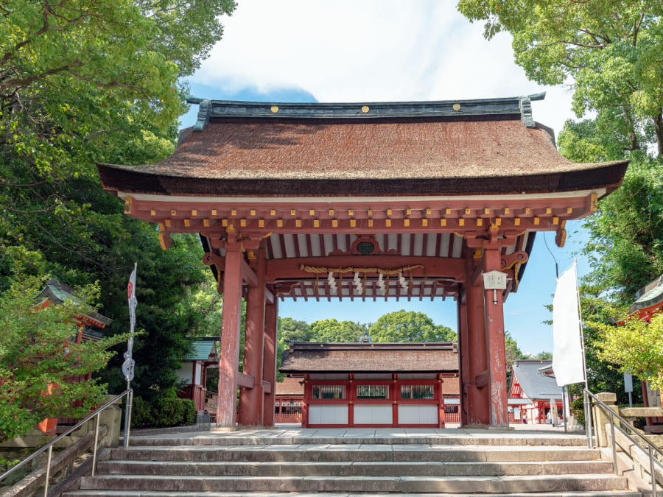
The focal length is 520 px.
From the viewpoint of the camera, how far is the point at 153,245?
586 inches

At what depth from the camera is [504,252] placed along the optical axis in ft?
38.3

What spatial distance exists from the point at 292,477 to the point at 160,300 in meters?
9.99

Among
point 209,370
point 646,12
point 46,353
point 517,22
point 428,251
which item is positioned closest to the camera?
point 46,353

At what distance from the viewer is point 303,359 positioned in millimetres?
21041

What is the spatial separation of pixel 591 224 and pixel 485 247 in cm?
1321

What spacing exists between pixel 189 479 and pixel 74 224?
26.0 ft

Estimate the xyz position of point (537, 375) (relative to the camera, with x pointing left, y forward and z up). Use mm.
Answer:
(-12063, 29978, -7421)

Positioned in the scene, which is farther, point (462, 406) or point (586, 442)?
point (462, 406)

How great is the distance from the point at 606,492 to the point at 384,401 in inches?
606

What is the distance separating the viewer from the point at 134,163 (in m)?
14.8

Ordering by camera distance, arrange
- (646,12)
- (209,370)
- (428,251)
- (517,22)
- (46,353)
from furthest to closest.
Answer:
(209,370), (646,12), (428,251), (517,22), (46,353)

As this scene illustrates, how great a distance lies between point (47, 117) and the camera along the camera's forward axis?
38.8ft

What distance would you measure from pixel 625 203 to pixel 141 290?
16059 mm

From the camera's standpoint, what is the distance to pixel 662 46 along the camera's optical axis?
1254 cm

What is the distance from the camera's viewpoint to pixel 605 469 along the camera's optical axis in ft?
18.6

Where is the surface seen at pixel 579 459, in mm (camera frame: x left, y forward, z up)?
(-2893, 5941, -2458)

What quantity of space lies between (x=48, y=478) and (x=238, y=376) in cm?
373

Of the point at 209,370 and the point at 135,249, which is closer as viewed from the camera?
the point at 135,249

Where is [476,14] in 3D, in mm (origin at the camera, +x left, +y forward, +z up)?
(-2948, 10490, 4761)

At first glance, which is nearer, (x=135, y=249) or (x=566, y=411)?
(x=566, y=411)

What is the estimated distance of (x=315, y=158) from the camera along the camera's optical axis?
10.3 meters

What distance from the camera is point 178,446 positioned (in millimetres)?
6745
